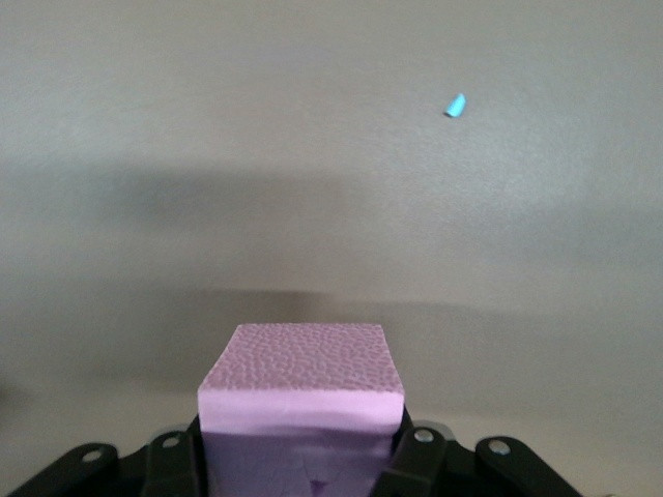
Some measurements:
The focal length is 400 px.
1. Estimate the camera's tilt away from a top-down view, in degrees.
10 deg
